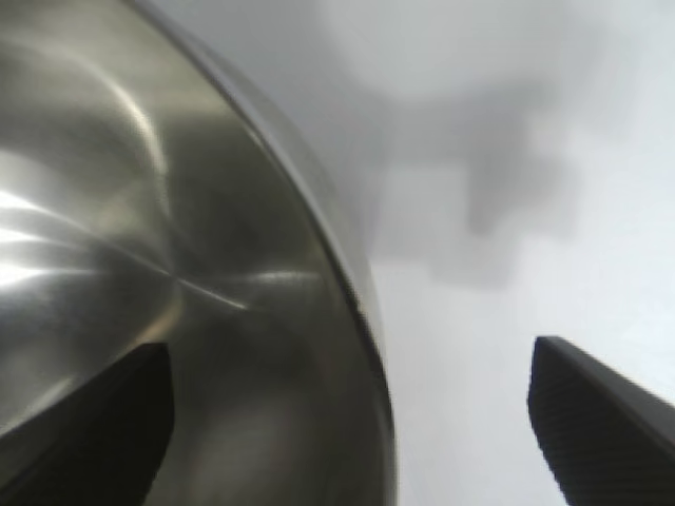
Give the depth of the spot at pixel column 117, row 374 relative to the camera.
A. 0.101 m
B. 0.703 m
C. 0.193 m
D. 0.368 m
A. 0.101 m
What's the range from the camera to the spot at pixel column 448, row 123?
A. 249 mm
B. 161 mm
B. 161 mm
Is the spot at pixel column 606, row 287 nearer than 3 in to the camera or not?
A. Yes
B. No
B. No
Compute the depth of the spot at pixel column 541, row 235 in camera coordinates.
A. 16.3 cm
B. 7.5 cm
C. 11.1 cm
A. 16.3 cm
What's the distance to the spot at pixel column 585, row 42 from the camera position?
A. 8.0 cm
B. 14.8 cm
B. 14.8 cm
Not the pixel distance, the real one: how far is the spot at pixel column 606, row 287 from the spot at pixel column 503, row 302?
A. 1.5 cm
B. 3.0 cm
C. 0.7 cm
B. 3.0 cm
